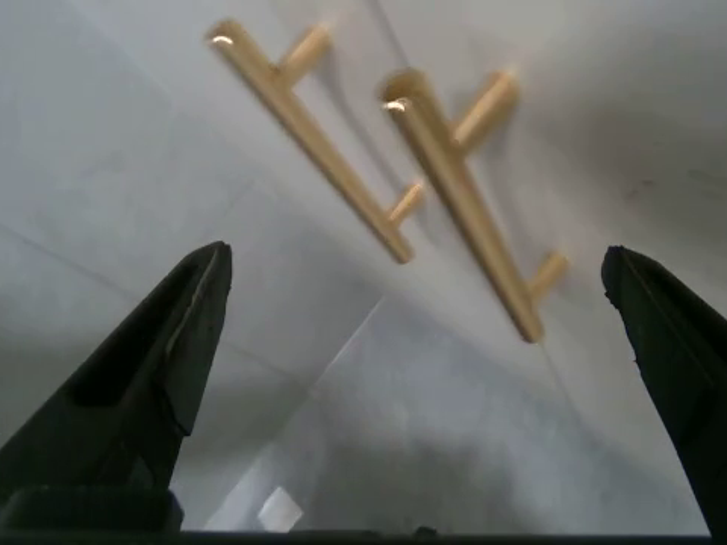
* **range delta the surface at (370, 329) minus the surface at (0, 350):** 38 centimetres
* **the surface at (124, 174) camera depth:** 54 centimetres
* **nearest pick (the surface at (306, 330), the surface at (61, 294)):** the surface at (61, 294)
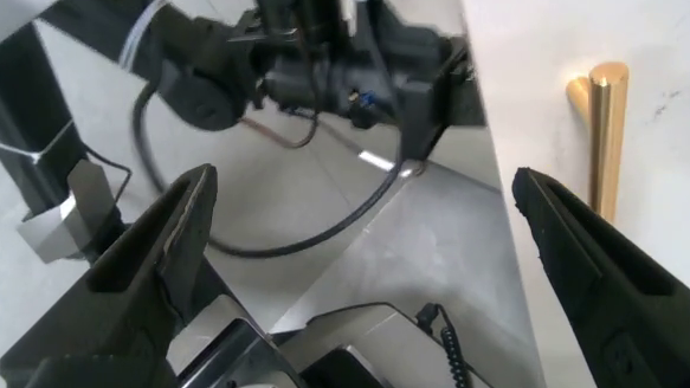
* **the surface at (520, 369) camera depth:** 70 centimetres
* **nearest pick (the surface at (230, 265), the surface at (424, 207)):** the surface at (230, 265)
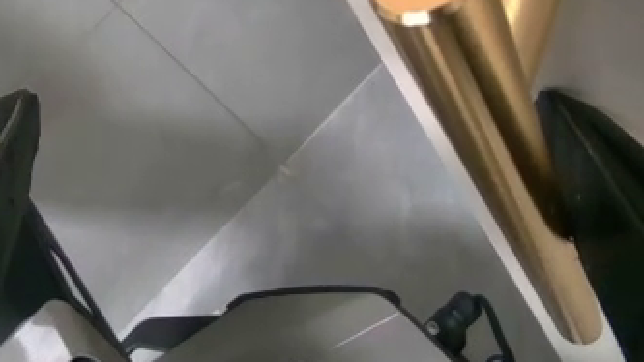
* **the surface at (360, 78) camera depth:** 87 centimetres
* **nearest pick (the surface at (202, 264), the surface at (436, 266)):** the surface at (436, 266)
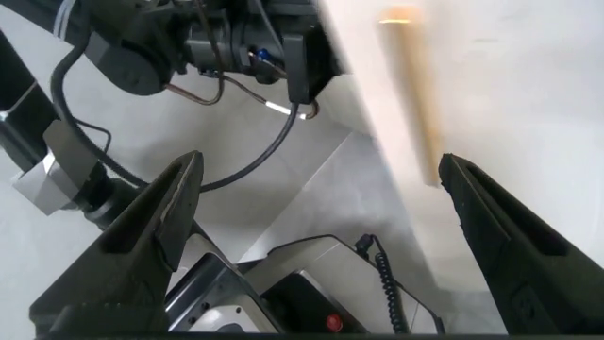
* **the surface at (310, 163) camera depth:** 100 centimetres
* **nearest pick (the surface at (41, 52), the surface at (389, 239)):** the surface at (41, 52)
